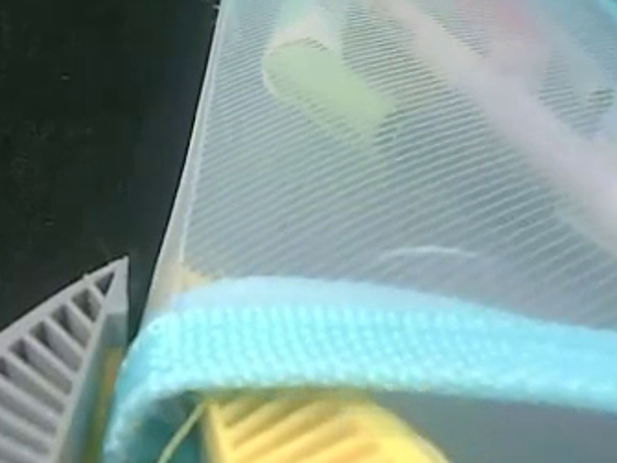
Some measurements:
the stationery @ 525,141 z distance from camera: 24 centimetres
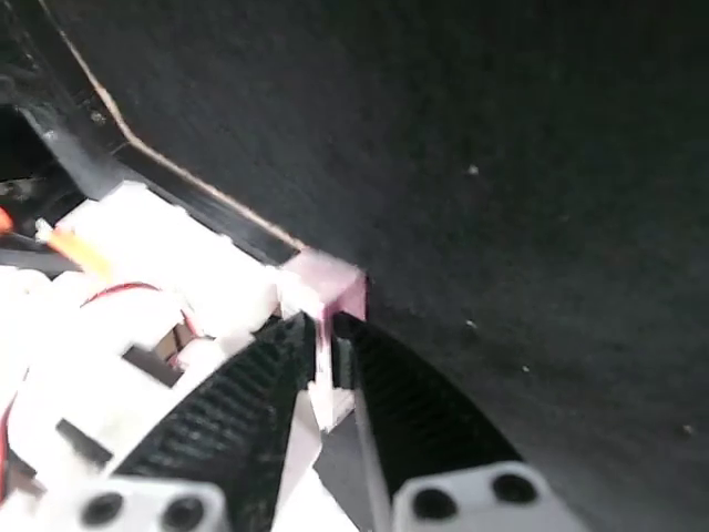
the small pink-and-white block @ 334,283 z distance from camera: 12 centimetres
